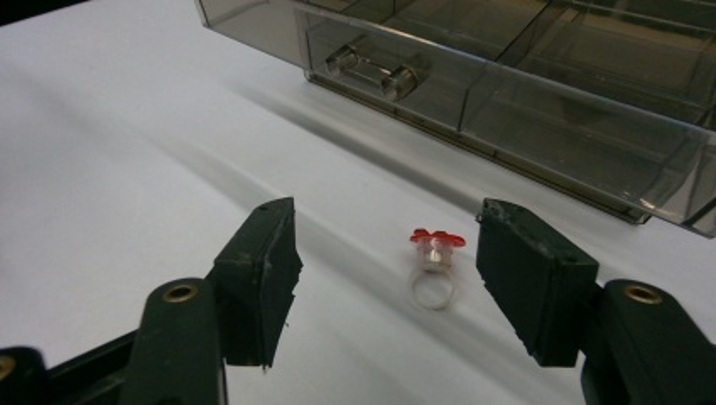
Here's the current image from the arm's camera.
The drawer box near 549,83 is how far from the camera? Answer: 10.0 cm.
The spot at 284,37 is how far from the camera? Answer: 15.8 cm.
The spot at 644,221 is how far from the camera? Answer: 18.9 cm.
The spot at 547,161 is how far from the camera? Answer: 11.6 cm.
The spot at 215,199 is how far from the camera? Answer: 20.3 cm.
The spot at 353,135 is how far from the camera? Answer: 23.9 cm.
